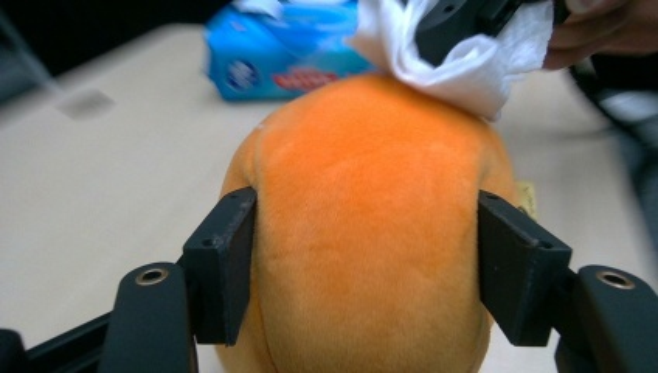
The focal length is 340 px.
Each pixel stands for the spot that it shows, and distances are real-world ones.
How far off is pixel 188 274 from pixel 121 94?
423mm

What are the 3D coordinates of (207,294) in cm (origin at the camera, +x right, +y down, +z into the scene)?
(-2.5, 2.2, 6.8)

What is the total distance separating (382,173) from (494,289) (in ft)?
0.123

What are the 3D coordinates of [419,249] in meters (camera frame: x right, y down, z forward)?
(0.021, 0.015, 0.078)

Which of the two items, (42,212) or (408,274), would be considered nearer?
(408,274)

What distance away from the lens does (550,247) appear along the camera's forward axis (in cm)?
6.6

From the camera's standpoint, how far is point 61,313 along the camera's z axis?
193mm

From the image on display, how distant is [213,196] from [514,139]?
0.239 meters

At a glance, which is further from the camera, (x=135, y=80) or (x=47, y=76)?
(x=47, y=76)

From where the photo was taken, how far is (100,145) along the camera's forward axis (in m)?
0.322

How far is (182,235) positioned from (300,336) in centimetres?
17.8

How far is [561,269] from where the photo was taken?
67 millimetres

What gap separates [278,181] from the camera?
0.086 metres

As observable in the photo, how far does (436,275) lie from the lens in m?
0.077

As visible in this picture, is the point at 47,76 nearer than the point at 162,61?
No

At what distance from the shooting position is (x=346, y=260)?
77 mm

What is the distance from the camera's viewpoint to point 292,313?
76 millimetres
